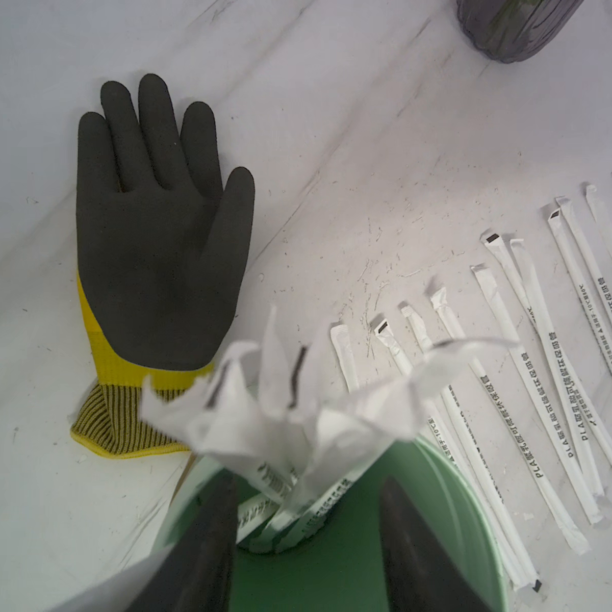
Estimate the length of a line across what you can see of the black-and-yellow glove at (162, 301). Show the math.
Actual size ≈ 23.0 cm
Endpoints: (159, 453), (167, 90)
Size in the image = √((167 - 159)² + (453 - 90)²) = 363 px
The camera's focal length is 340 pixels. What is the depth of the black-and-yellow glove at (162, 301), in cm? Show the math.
Distance from the camera = focal length × actual size / size in the image = 340 × 23.0 / 363 = 21.5 cm
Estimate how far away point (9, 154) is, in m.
0.233
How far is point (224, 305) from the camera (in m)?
0.229
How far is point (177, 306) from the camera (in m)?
0.227
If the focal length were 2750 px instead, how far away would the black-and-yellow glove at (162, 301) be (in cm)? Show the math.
Distance from the camera = focal length × actual size / size in the image = 2750 × 23.0 / 363 = 174.2 cm
